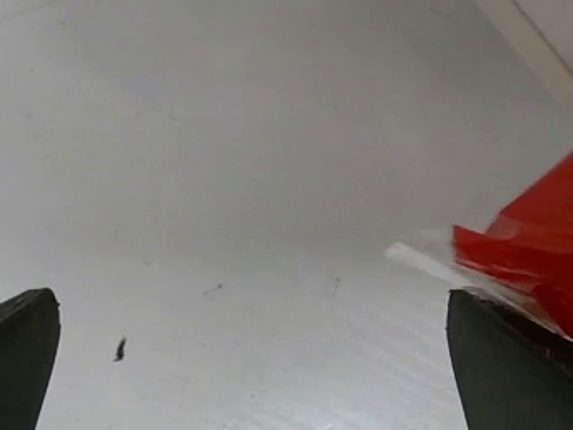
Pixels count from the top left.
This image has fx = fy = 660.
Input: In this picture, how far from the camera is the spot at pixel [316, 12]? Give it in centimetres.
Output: 19.1cm
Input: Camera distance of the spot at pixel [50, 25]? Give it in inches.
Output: 7.7in
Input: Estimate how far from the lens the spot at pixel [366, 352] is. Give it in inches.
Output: 7.8in
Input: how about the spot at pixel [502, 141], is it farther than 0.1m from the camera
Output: yep
